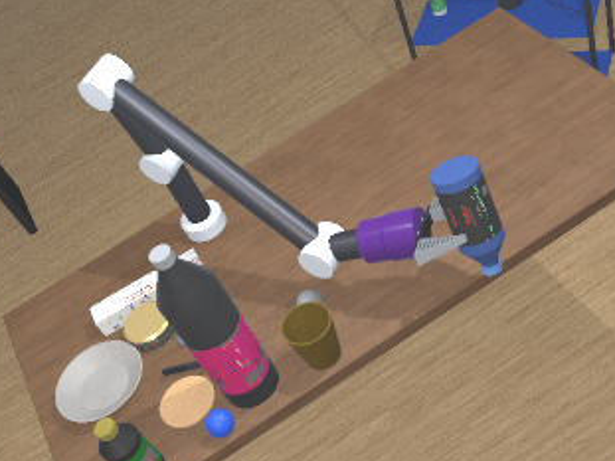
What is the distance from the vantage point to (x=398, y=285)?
1.394 m

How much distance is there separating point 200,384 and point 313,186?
1.396ft

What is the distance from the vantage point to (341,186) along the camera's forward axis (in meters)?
1.589

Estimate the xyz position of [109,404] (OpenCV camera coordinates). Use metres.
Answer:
(-0.313, 0.276, 1.425)

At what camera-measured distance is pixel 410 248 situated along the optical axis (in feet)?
4.162

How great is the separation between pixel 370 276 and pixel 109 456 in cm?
48.2

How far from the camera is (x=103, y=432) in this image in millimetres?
1226

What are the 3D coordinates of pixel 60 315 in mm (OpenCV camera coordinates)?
(-437, 151, 1609)

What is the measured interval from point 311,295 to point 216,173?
23.5 cm

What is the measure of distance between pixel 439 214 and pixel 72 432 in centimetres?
66.8

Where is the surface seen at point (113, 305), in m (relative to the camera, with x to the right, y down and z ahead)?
(-0.325, 0.127, 1.523)

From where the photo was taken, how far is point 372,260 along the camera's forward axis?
4.297ft

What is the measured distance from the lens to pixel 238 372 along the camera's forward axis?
1.271 metres

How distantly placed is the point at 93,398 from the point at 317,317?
0.399 meters

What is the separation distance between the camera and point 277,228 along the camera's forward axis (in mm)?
1363

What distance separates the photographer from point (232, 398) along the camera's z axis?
4.333 ft

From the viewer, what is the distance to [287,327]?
1.318 m
